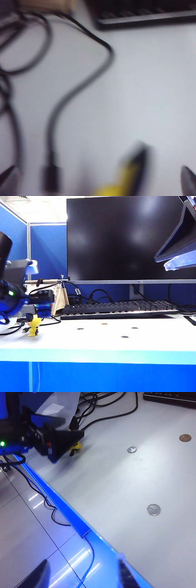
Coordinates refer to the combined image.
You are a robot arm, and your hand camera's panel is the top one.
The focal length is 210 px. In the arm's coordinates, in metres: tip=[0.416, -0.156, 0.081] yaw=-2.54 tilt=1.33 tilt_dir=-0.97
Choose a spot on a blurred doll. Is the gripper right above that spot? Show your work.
Blurred doll: at (127, 175)
Spot straight below the gripper: (99, 182)
Gap right in the picture ≈ 0.012 m
Gap up in the picture ≈ -0.001 m
Picture right, in the arm's axes = (cos(yaw), sin(yaw)) = (cos(-2.54), sin(-2.54)) = (-0.824, -0.566)
Picture up, in the arm's axes = (-sin(yaw), cos(yaw)) = (0.566, -0.824)
Move = gap right * picture right + gap up * picture up = 0.012 * (-0.824, -0.566) + (-0.001) * (0.566, -0.824) = (-0.010, -0.006) m
Goal = tip + move = (0.416, -0.156) + (-0.010, -0.006) = (0.406, -0.162) m
Length of the move = sqrt((-0.010)^2 + (-0.006)^2) = 0.012 m
Lined up (within 0.02 m)? 0.012 < 0.02, so yes
